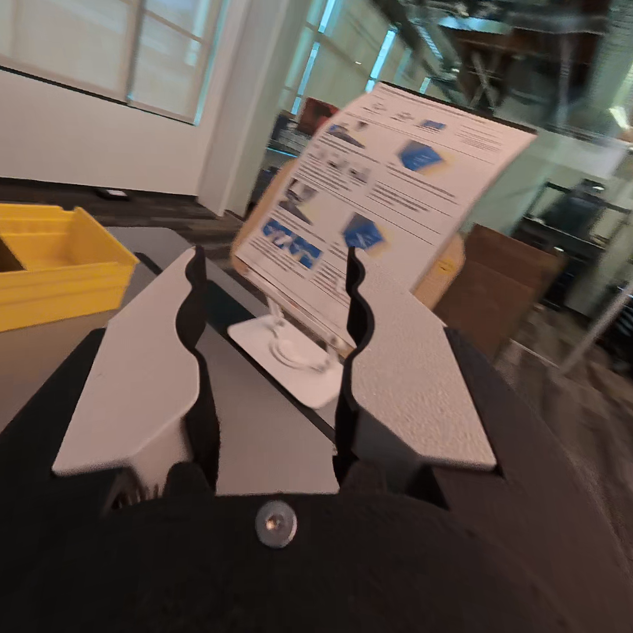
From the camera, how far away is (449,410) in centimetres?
7.5

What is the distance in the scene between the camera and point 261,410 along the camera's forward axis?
1.788 ft

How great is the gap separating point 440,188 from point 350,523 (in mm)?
528

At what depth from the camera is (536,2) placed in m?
2.88

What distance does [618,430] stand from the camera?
2984 millimetres

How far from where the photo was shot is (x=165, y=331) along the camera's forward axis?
86 millimetres

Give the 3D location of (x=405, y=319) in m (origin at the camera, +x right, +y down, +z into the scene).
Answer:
(0.023, 0.000, 0.096)

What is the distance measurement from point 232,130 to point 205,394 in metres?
3.75

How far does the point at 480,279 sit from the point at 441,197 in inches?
92.82

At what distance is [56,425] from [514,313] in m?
2.87

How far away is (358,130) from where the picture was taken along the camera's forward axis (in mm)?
570

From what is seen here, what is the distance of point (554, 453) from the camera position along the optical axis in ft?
0.23

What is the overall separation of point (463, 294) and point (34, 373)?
2717mm

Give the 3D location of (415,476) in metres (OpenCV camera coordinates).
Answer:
(0.017, 0.028, 0.069)

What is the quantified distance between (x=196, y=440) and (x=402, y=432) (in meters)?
0.04

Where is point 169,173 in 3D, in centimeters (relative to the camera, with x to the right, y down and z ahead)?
(-146.4, -142.1, 322.8)

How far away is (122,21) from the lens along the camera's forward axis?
2.27m

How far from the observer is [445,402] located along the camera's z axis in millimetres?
77
